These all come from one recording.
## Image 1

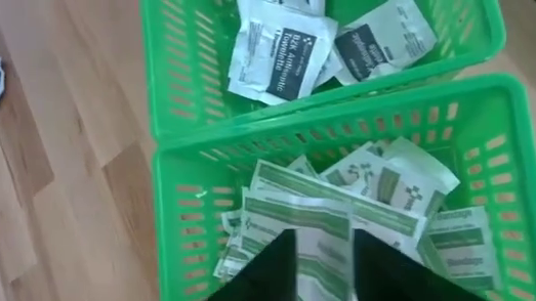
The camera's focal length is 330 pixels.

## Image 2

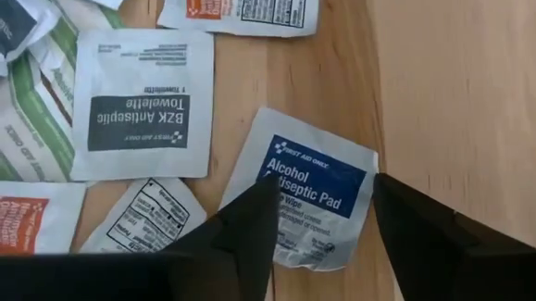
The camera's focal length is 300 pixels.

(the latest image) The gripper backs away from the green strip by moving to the right.
